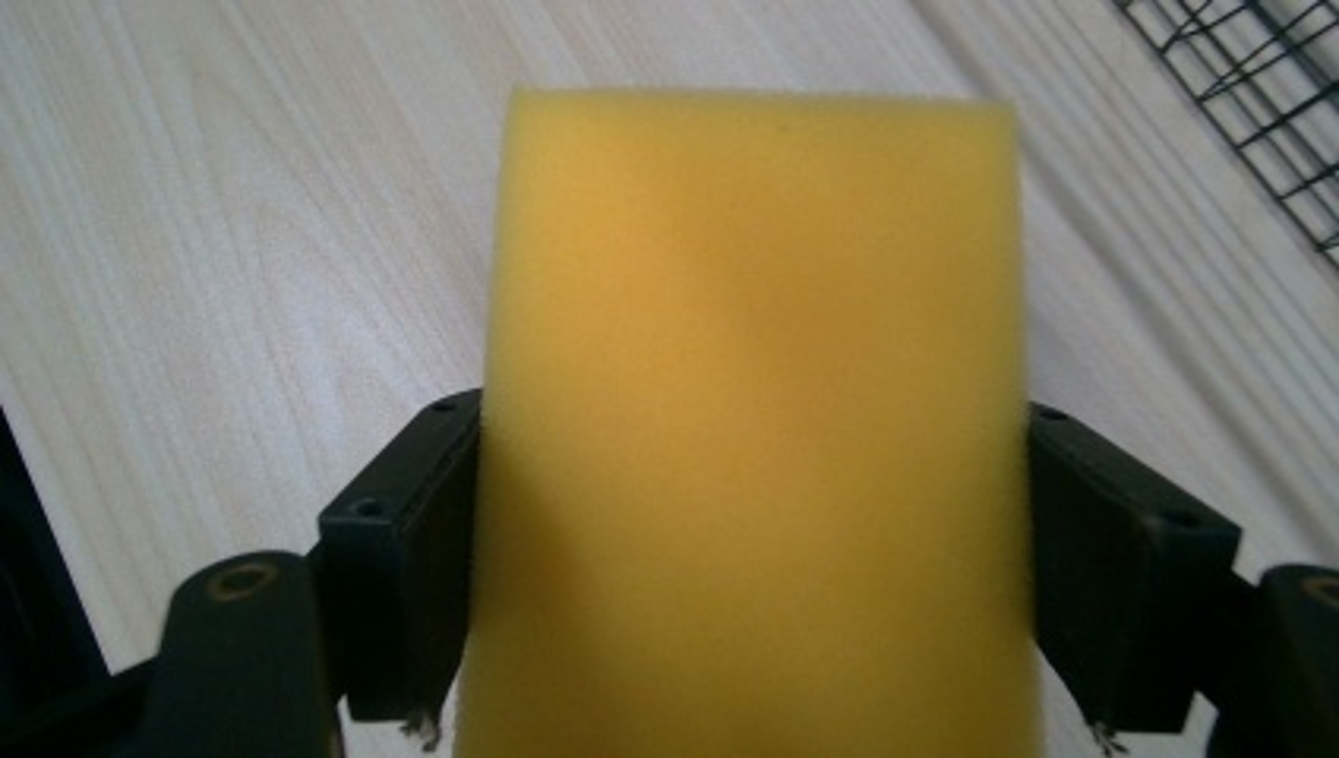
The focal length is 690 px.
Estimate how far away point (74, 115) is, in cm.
16.4
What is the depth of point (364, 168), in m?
0.157
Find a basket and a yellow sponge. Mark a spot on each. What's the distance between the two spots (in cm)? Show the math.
Basket: at (1264, 96), depth ~ 14.6 cm
Yellow sponge: at (753, 427), depth ~ 8.4 cm
Offset across the image ~ 13.5 cm
Depth offset = 14.6 - 8.4 = 6.2 cm
Total distance = sqrt(offset across the image**2 + depth offset**2) = sqrt(13.5**2 + 6.2**2) = 14.9 cm
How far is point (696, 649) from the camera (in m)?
0.080
